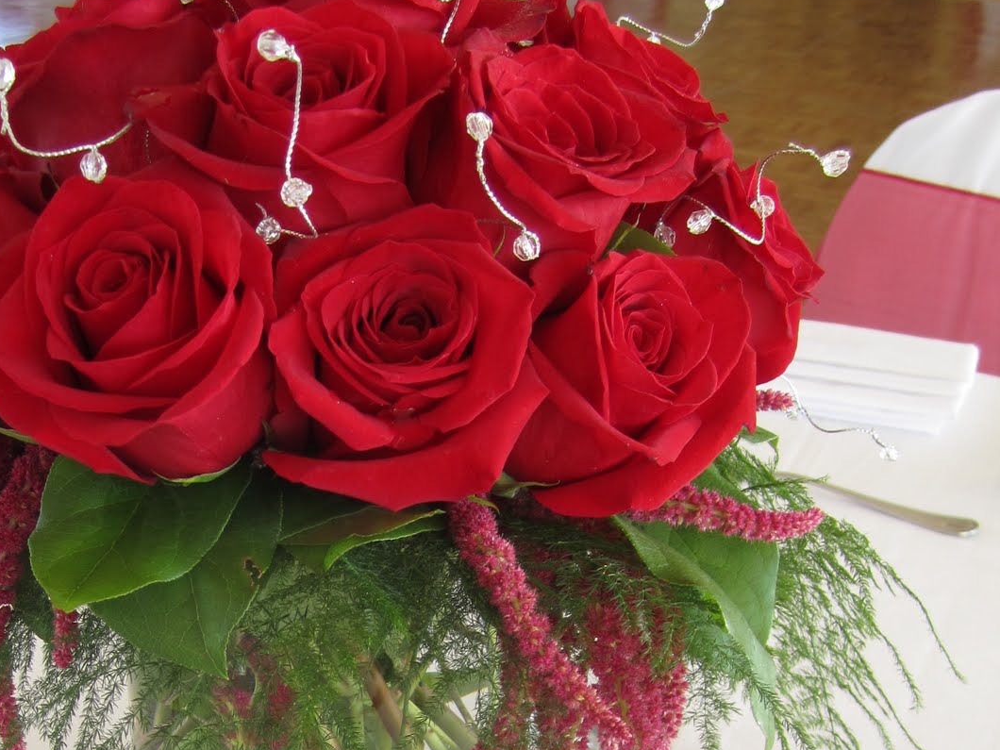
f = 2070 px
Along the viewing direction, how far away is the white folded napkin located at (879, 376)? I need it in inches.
The white folded napkin located at (879, 376) sits about 49.3 in away.
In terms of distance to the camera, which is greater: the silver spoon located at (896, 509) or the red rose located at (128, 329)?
I think the silver spoon.
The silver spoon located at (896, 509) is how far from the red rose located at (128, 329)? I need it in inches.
It comes to 24.9 in.
